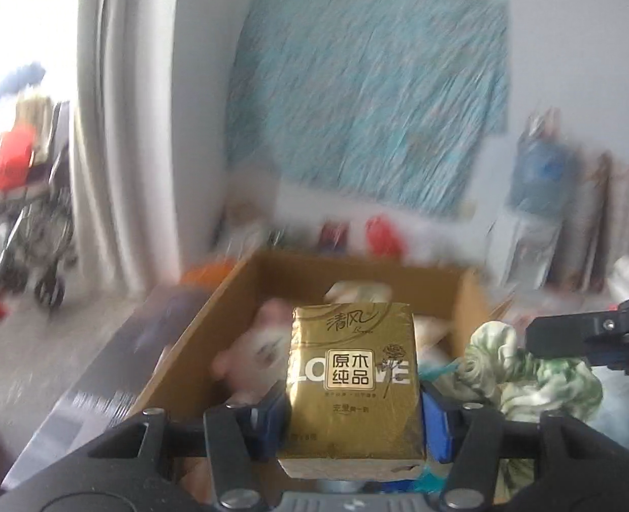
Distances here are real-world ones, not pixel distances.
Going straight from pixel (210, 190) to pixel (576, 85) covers 6.4 feet.
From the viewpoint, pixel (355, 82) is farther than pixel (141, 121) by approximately 1.2 feet.
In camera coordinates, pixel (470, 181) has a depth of 5.9 feet.
